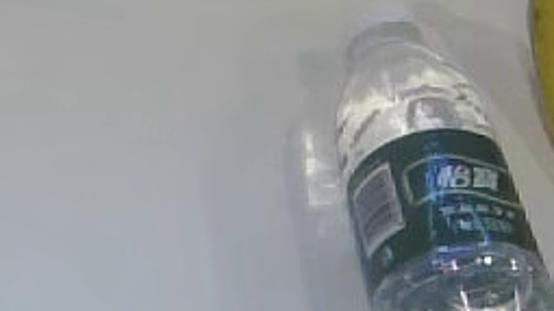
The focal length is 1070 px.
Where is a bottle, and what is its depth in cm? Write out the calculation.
Position in the image: (466, 307)
Endpoints: (353, 221), (513, 183)
Size in the image = √((513 - 353)² + (221 - 183)²) = 164 px
Physical size ≈ 5.6 cm
Depth = focal length × physical size / size in the image = 1070 × 5.6 / 164 = 36.5 cm
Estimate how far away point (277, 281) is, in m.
0.419
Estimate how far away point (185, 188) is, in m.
0.451
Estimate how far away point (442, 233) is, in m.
0.358
